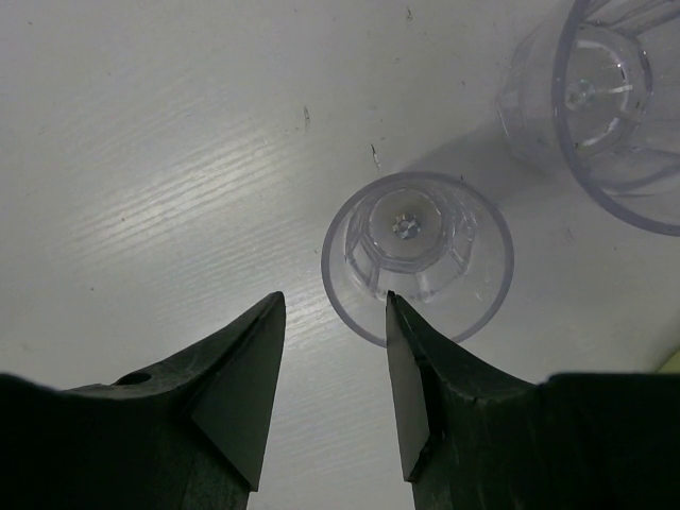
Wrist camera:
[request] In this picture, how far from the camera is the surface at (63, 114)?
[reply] ~20.3cm
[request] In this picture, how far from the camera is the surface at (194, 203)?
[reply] ~21.1cm
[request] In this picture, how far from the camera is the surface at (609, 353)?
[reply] ~22.0cm
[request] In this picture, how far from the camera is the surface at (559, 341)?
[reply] ~22.0cm
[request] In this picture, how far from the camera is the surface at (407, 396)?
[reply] ~9.4cm
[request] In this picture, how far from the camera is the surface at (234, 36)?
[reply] ~18.8cm
